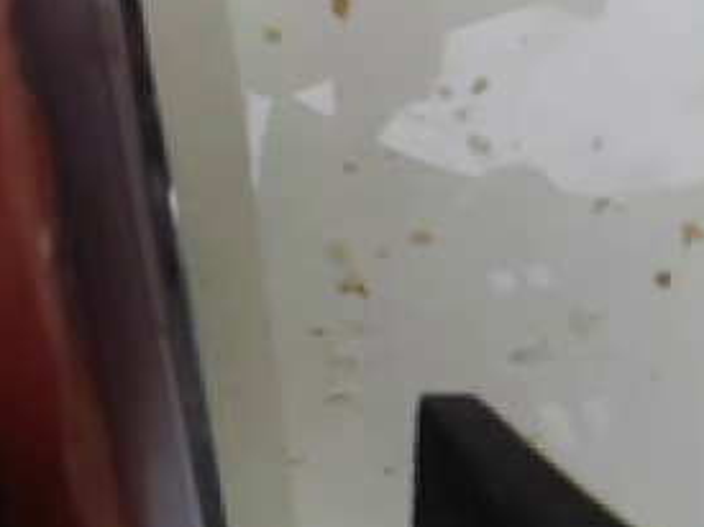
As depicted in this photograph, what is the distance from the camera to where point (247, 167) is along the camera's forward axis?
164 mm

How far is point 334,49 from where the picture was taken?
15.8 cm

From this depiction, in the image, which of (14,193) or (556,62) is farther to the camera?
(556,62)

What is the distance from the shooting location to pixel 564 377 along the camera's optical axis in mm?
182

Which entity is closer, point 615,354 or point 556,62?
point 556,62

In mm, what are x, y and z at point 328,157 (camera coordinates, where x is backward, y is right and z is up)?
(-164, -3, 14)

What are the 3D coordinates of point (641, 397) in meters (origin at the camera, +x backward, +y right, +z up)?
(-0.185, 0.040, -0.019)

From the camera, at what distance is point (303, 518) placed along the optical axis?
0.191 meters

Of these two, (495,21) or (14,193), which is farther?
(495,21)

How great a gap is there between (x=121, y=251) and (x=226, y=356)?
2.3 cm

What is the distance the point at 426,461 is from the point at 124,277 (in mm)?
68

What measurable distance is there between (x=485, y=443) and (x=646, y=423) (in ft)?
0.278

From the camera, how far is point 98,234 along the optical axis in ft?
0.538

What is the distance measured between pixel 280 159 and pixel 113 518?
0.167 feet

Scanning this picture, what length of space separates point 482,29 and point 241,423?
66 mm

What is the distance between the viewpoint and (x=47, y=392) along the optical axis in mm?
112

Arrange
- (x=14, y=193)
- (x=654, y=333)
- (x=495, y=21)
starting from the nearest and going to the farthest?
(x=14, y=193), (x=495, y=21), (x=654, y=333)

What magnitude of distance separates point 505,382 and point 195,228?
50 mm

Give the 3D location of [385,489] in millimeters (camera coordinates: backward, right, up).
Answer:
(-189, 5, -33)

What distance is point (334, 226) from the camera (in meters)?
0.169

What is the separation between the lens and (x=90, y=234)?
16.4 centimetres

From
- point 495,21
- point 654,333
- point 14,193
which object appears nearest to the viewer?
point 14,193

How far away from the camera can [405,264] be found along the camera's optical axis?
0.172m
